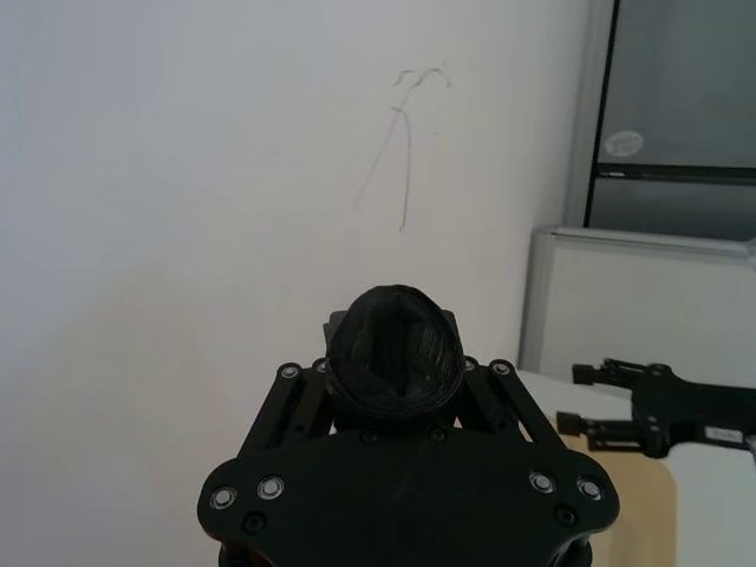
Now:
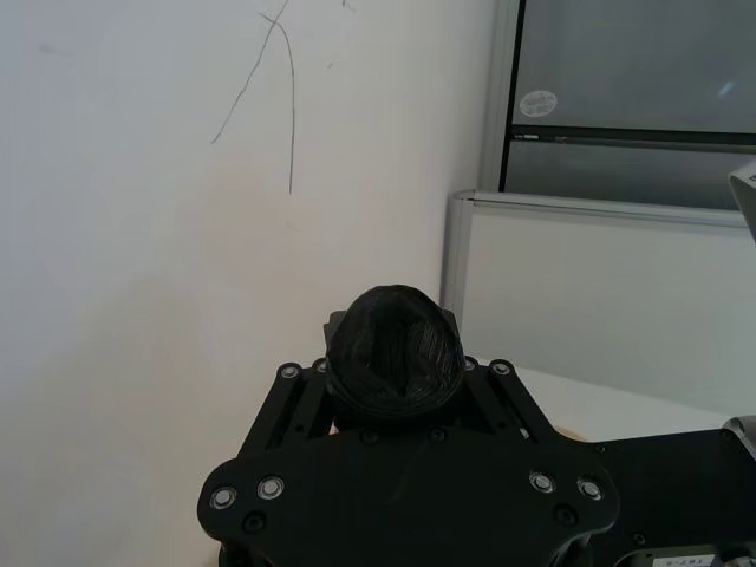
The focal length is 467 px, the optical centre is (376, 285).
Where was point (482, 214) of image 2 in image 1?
[565, 247]
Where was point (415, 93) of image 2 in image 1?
[504, 144]
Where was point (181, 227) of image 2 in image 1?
[332, 261]
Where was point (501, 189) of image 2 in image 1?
[586, 224]
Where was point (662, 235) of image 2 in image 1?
[748, 272]
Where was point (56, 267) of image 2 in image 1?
[265, 288]
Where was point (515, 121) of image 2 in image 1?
[601, 159]
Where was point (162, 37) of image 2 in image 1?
[330, 134]
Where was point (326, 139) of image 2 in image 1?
[431, 191]
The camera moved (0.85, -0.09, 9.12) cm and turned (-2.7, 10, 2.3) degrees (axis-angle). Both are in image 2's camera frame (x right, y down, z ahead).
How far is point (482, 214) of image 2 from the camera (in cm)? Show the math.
In image 1: (565, 247)
Lens distortion: small
Without the rotation = (565, 247) rotated by (2.7, -10, -2.3) degrees = (474, 222)
Disparity in x = 474 - 482 = -8 px, too small to triangulate
Estimated depth: about 70.3 cm
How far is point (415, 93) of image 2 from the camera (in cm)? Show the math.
In image 1: (504, 144)
Lens distortion: small
Without the rotation = (504, 144) rotated by (2.7, -10, -2.3) degrees = (415, 121)
Disparity in y = 121 - 93 = 28 px
Pixels from centre = 121 - 285 = -164 px
Depth = (focal length * move down - pixels from centre * move ahead) / disparity = (467 * (-0.09) - (-164) * 9.12) / 28 = (-42.03 - (-1495.68)) / 28 = 1453.65 / 28 = 51.9 cm
